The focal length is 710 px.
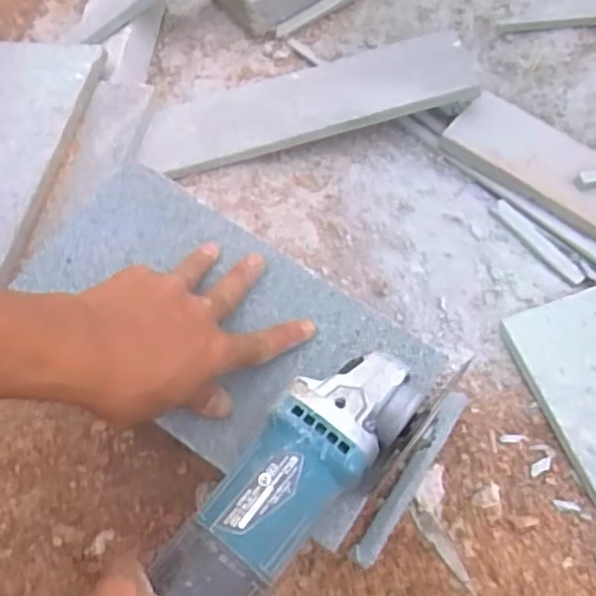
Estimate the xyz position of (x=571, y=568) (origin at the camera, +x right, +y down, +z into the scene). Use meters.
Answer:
(0.183, 0.181, 0.484)

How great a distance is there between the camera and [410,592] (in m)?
0.482

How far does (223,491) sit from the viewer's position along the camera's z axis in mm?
392

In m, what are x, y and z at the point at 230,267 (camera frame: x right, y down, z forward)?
(-0.049, -0.022, 0.510)

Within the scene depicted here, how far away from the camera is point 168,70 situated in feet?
2.391

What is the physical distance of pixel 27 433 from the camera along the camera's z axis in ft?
1.723

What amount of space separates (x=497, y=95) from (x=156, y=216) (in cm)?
34.6

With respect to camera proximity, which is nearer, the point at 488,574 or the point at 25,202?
the point at 488,574

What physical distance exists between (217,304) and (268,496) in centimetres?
14.2

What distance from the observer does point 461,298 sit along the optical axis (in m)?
0.588

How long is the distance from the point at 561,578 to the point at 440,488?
0.309 ft

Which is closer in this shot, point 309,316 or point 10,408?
point 309,316

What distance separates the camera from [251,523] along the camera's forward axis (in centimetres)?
37.9

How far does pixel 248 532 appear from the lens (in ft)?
1.239

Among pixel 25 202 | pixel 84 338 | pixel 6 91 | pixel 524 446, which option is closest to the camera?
pixel 84 338

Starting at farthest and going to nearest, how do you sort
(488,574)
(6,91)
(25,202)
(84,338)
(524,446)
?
(6,91) > (25,202) > (524,446) > (488,574) > (84,338)

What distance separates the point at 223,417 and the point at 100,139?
0.317 metres

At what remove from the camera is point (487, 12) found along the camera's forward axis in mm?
723

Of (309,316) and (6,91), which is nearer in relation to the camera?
(309,316)

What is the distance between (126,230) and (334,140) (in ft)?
0.762

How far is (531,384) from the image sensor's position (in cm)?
55.7

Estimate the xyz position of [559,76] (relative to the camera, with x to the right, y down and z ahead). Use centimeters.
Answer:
(25.8, -21.8, 68.8)

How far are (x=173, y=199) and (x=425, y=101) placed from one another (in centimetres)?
24.5
